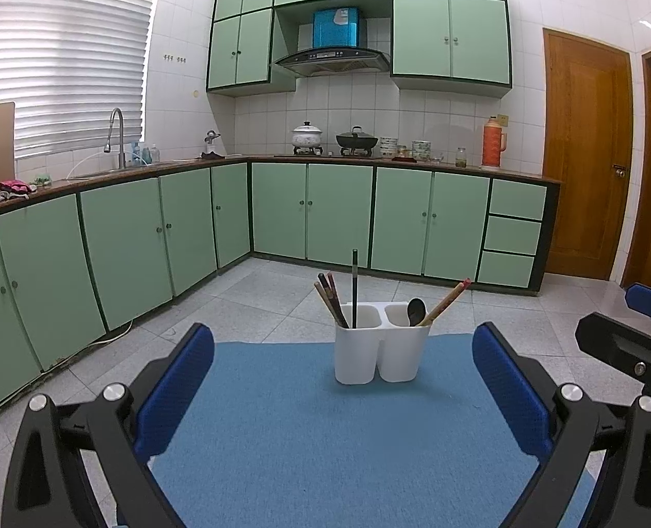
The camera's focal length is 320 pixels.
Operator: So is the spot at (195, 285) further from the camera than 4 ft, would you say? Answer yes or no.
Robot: Yes
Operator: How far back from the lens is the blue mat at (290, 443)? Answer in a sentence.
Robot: The camera is separated from the blue mat at (290, 443) by 1.3 ft.
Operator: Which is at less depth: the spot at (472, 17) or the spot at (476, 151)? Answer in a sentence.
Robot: Measured from the camera, the closer of the spot at (472, 17) and the spot at (476, 151) is the spot at (472, 17).
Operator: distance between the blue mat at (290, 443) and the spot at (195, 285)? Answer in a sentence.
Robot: The vector from the blue mat at (290, 443) to the spot at (195, 285) has a length of 5.8 ft.
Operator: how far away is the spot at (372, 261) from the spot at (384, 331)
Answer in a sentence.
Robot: The straight-line distance between the spot at (384, 331) and the spot at (372, 261) is 5.5 ft.
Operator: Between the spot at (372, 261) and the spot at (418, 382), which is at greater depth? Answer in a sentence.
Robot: Of the spot at (372, 261) and the spot at (418, 382), the one with the larger depth is the spot at (372, 261).
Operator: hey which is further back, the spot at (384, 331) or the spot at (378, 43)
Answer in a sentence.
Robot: Of the spot at (384, 331) and the spot at (378, 43), the camera is farther from the spot at (378, 43).
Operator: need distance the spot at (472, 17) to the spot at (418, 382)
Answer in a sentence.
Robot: The Euclidean distance from the spot at (472, 17) to the spot at (418, 382) measures 6.9 ft.
